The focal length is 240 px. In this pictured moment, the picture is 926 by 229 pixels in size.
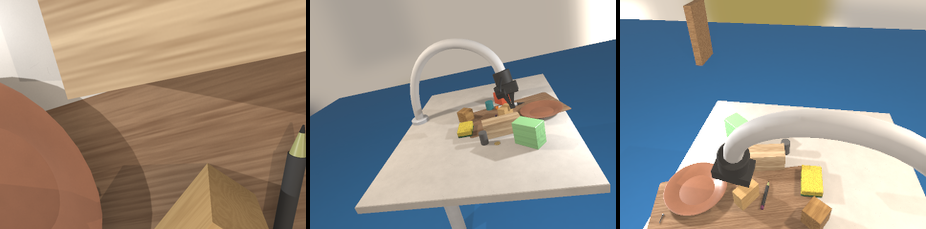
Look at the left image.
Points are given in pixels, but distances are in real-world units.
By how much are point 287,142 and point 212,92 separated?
0.170ft

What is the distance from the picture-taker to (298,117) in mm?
133

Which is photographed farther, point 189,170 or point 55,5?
point 189,170

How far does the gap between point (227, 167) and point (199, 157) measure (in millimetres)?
18

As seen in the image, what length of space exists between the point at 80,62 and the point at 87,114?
77 mm

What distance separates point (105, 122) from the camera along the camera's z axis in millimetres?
154

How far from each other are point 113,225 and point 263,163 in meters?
0.112

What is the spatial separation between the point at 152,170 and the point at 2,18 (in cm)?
13.3

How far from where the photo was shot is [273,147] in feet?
0.458

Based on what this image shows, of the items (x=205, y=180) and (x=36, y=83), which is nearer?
(x=205, y=180)

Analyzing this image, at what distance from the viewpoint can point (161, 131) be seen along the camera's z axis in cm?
14.9

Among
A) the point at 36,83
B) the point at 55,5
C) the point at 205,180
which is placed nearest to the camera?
the point at 55,5

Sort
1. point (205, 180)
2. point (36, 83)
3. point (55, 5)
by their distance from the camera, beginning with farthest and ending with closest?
point (36, 83) > point (205, 180) > point (55, 5)

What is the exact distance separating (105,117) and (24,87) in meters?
0.057

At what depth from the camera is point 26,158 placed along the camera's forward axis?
0.168m

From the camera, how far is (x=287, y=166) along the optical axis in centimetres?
13.4

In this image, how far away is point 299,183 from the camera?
13.3cm

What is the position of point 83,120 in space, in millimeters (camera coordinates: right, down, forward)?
(-45, 4, 157)

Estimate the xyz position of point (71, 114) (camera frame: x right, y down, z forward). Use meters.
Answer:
(-0.054, 0.000, 0.157)

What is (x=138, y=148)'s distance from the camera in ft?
0.509

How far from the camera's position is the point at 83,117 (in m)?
0.156

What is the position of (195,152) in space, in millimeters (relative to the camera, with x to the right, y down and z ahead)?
(26, 24, 149)

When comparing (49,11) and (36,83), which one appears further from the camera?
(36,83)
